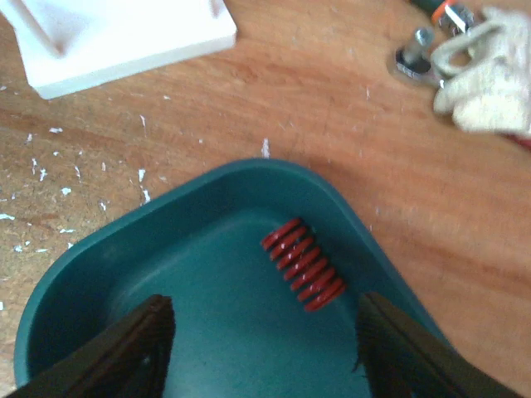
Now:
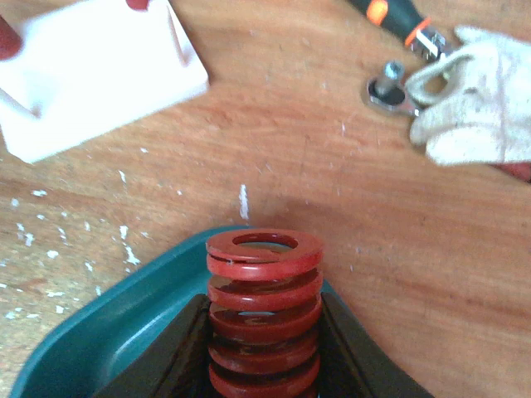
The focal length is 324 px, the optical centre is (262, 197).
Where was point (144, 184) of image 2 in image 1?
[165, 130]
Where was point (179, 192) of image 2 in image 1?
[200, 141]
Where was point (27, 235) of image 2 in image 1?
[41, 171]
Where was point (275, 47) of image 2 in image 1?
[303, 11]
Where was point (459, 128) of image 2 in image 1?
[486, 95]
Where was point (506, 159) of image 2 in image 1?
[529, 131]
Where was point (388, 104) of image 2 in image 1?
[414, 72]
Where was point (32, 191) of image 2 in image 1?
[49, 128]
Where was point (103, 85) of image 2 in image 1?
[129, 28]
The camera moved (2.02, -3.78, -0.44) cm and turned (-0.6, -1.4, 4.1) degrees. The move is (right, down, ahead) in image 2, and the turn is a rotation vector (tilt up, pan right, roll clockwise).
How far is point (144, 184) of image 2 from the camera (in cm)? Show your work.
In image 1: (165, 130)
Lens distortion: small
Corrected for the turn = (165, 130) rotated by (0.6, 1.4, -4.1) degrees = (169, 134)
Parallax in y = 134 - 184 = -50 px
Pixels from centre = 134 - 197 = -63 px
Depth = (focal length × move down - pixels from centre × move ahead) / parallax = (324 × (-3.78) - (-63) × (-0.44)) / (-50) = (-1224.72 - 27.72) / (-50) = -1252.44 / (-50) = 25.0 cm
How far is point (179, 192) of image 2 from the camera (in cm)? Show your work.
In image 1: (200, 141)
Lens distortion: small
Corrected for the turn = (200, 141) rotated by (0.6, 1.4, -4.1) degrees = (204, 142)
Parallax in y = 142 - 192 = -50 px
Pixels from centre = 142 - 197 = -55 px
Depth = (focal length × move down - pixels from centre × move ahead) / parallax = (324 × (-3.78) - (-55) × (-0.44)) / (-50) = (-1224.72 - 24.2) / (-50) = -1248.92 / (-50) = 25.0 cm
